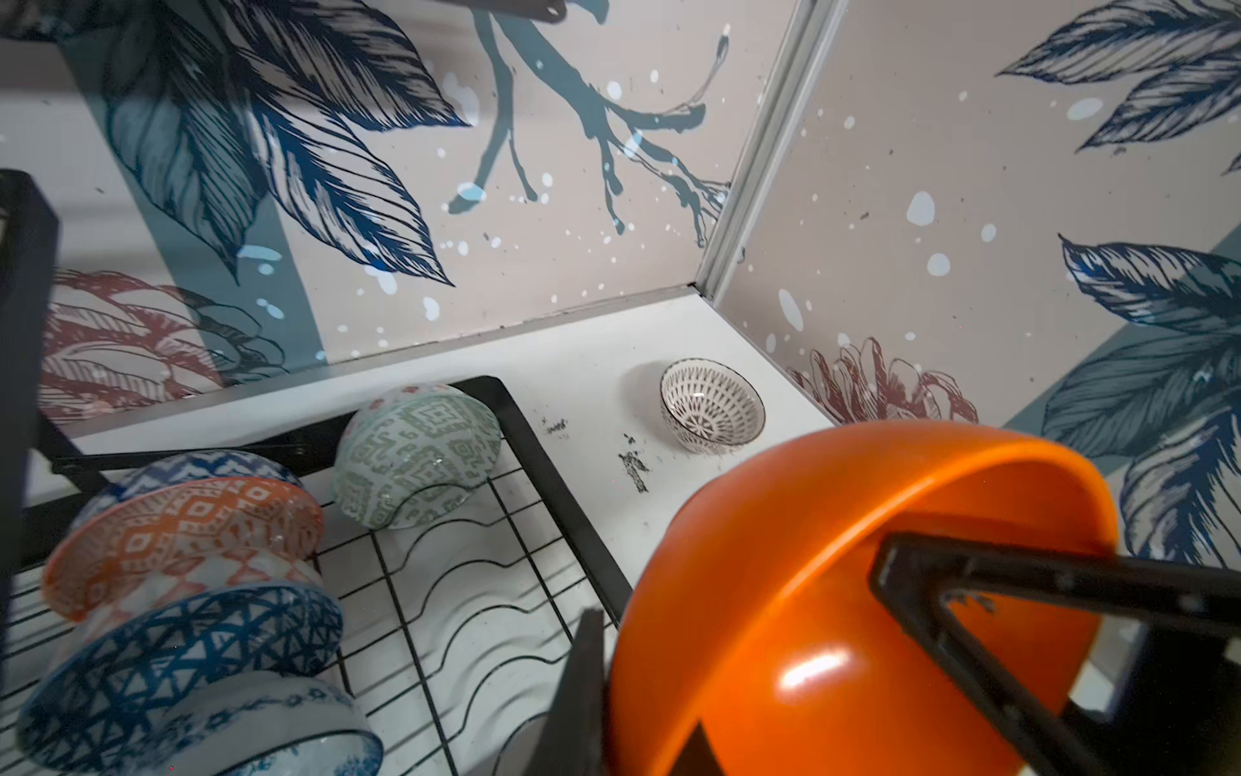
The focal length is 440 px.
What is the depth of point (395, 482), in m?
0.353
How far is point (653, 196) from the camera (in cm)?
59.7
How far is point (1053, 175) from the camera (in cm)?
39.8
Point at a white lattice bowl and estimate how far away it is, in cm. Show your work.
Location: (713, 405)
Edges: (661, 406), (763, 406)
Span in pixels = 763 - 661 = 102 px
Physical span: about 11.0 cm
Depth = focal length * physical span / span in pixels = 440 * 11.0 / 102 = 47.5 cm
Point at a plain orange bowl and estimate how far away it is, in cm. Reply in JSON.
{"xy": [842, 712], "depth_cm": 12.0}
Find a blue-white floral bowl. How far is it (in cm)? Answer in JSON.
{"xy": [265, 723], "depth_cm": 17.6}
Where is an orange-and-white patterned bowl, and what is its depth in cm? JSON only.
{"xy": [209, 515], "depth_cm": 23.1}
